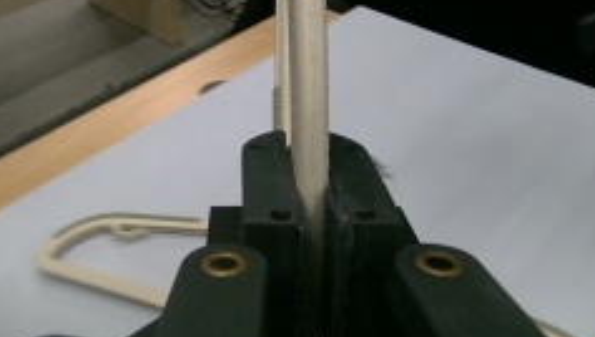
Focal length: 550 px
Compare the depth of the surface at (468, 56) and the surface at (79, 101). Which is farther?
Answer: the surface at (79, 101)
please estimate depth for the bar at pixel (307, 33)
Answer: approximately 8.4 centimeters
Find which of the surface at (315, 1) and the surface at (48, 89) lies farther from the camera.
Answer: the surface at (48, 89)
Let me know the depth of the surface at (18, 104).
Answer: approximately 160.6 centimeters
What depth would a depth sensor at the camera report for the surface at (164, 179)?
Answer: approximately 49.6 centimeters
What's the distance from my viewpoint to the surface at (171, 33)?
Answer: approximately 185.8 centimeters
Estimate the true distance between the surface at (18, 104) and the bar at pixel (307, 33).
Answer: approximately 176.0 centimeters
